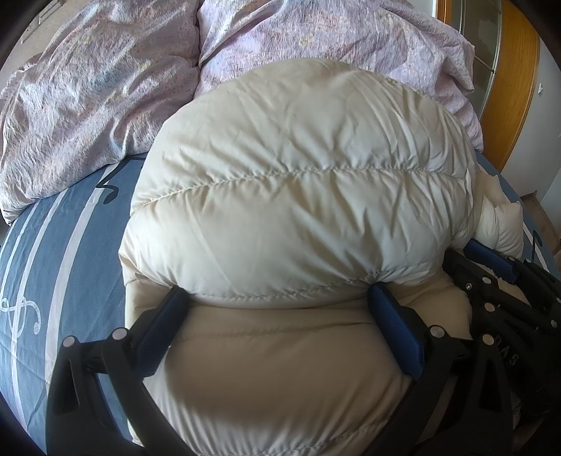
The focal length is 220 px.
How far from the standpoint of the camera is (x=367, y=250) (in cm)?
8.5

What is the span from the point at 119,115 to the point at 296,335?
0.338m

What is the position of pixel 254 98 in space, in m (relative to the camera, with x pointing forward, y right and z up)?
(0.086, -0.012, 0.061)

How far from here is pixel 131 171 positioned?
0.251 meters

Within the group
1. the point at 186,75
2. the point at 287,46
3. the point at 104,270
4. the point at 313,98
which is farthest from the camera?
the point at 186,75

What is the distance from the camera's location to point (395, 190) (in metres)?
0.081

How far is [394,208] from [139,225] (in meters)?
0.123

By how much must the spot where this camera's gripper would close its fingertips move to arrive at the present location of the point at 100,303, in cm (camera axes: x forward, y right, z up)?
(0.1, -15.6, -3.0)

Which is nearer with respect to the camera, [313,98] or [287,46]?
[313,98]

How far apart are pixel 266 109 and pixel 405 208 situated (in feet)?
0.239

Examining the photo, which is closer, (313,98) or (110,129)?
(313,98)

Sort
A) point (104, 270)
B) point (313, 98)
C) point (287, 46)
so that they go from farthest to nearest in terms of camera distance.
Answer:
point (287, 46) → point (104, 270) → point (313, 98)

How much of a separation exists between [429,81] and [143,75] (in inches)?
16.41

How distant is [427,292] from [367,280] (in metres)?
0.043

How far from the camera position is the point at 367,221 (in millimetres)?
81

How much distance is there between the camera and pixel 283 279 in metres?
0.086

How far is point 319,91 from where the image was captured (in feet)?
0.269

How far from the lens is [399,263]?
3.44 inches

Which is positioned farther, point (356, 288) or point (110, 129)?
point (110, 129)

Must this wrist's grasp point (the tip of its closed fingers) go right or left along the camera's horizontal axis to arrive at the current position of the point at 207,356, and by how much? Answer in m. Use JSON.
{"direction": "left", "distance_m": 0.031}

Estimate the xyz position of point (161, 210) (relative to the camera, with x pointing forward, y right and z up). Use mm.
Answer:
(91, -55, 9)

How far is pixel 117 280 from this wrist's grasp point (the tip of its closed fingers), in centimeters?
14.3

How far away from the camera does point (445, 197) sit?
0.269 ft

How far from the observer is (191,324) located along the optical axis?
0.302 feet

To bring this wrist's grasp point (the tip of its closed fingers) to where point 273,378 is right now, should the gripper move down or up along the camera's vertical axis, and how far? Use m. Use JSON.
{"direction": "down", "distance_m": 0.024}

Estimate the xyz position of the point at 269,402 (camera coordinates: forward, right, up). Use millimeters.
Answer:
(63, -4, -65)

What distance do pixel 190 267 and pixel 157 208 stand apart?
34 millimetres
